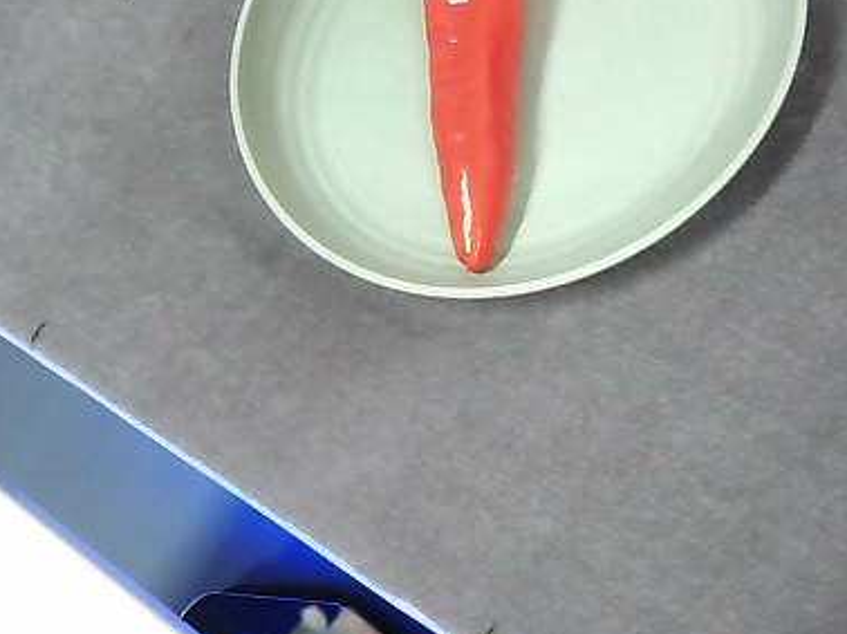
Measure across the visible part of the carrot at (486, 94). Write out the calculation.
Actual size ≈ 3.3 cm
Edges: (429, 94), (520, 94)
Size in the image = 520 - 429 = 91 px
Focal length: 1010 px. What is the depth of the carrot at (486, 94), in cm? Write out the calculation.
Distance = focal length * actual size / size in the image = 1010 * 3.3 / 91 = 36.6 cm
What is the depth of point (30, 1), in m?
0.454
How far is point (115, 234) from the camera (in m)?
0.410
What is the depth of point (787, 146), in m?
0.338
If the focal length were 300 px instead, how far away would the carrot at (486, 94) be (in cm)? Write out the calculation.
Distance = focal length * actual size / size in the image = 300 * 3.3 / 91 = 10.9 cm
